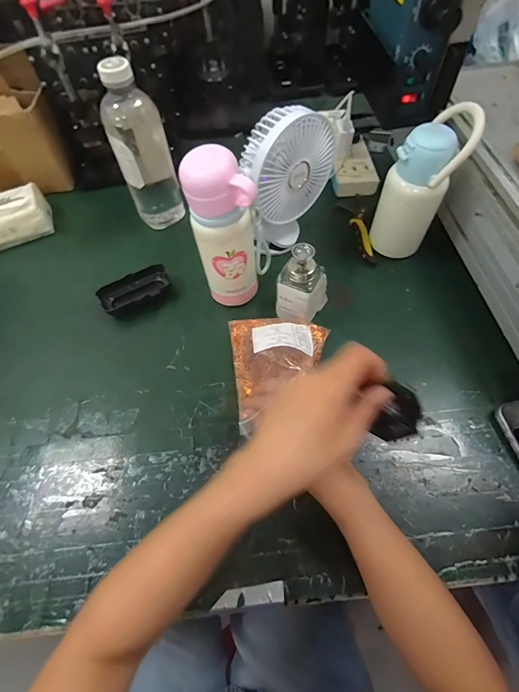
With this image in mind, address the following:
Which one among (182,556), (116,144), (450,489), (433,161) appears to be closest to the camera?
(182,556)

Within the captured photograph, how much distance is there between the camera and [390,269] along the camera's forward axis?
55.9 cm

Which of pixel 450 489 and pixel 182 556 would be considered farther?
pixel 450 489

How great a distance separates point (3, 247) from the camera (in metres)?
0.607

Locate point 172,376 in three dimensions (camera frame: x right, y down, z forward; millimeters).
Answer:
(-119, 42, 474)

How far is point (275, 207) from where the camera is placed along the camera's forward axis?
50.6cm

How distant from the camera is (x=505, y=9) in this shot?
0.753 meters

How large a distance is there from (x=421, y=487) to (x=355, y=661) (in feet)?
1.039

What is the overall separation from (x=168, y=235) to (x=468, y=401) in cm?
53.3

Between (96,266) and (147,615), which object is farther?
(96,266)

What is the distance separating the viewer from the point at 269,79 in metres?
0.835

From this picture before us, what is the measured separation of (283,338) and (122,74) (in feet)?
1.296

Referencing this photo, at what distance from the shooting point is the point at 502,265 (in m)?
0.446

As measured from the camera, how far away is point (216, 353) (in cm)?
48.6

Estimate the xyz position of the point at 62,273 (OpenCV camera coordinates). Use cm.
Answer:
(-33.3, -12.3, 58.6)

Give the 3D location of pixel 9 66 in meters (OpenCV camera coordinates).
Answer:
(-0.512, -0.573, 0.711)

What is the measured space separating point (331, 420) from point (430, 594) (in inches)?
7.93

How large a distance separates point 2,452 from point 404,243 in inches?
24.89

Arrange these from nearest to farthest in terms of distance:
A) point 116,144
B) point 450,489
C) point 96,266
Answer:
point 450,489 → point 116,144 → point 96,266

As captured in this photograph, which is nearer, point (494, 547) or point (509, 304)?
point (494, 547)

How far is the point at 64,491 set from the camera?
405mm

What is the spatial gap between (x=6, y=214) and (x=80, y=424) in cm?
40.1

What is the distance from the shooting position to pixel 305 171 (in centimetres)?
48.4
